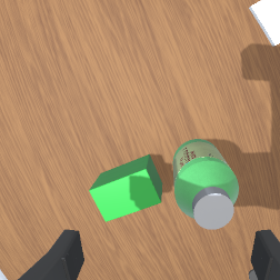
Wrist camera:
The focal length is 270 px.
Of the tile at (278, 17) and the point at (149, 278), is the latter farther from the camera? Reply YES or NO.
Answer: YES
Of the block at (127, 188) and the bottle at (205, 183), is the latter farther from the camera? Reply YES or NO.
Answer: NO
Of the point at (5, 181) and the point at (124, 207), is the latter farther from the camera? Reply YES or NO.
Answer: NO
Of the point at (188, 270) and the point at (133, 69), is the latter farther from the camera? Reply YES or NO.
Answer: NO
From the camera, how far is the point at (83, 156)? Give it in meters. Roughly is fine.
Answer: 0.32 meters
